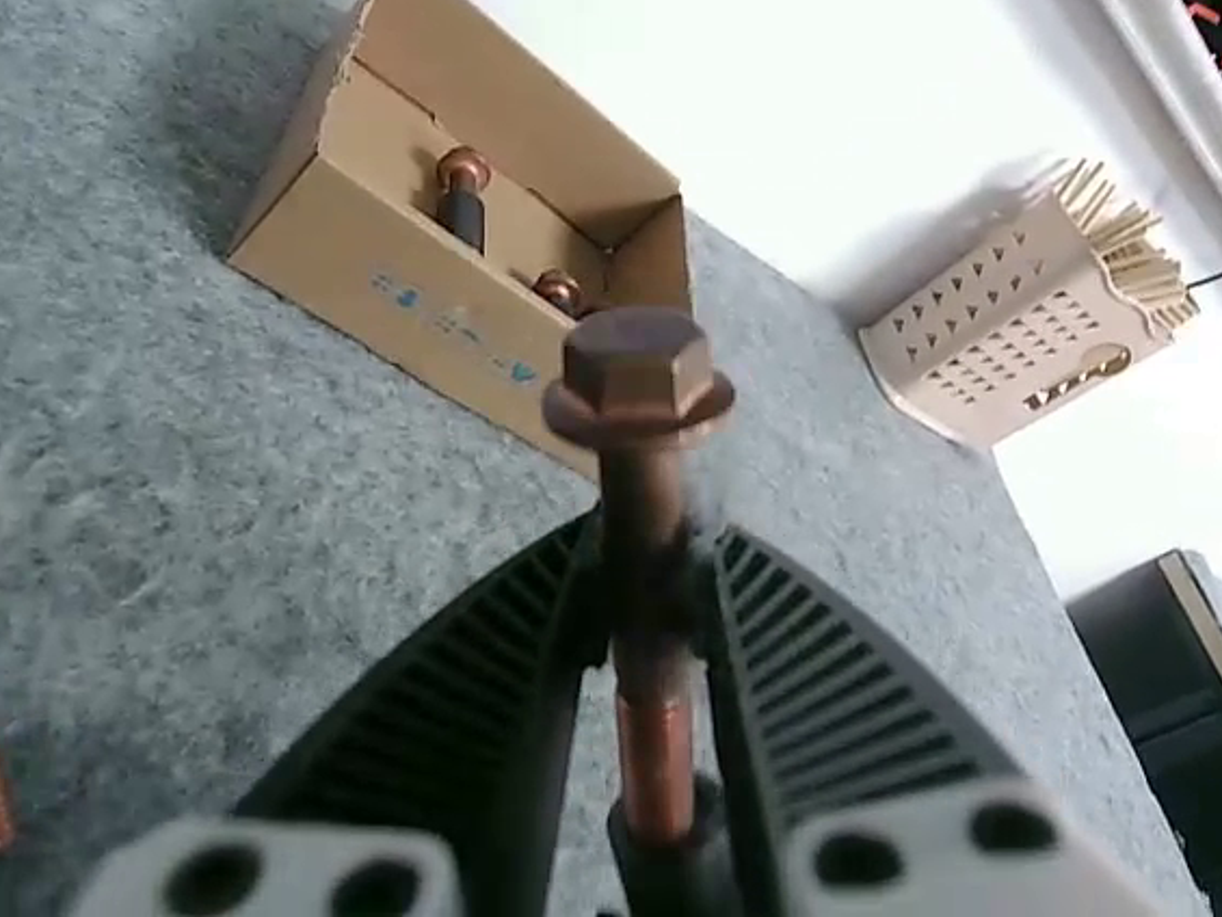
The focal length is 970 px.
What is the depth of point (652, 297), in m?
0.403
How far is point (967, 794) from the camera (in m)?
0.079
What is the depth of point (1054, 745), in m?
0.525
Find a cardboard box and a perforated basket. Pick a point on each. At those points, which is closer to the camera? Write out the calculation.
Cardboard box: pixel (422, 78), depth ≈ 38.9 cm
Perforated basket: pixel (1021, 327), depth ≈ 61.2 cm
Compare the depths: 38.9 < 61.2
Closer to the camera: cardboard box
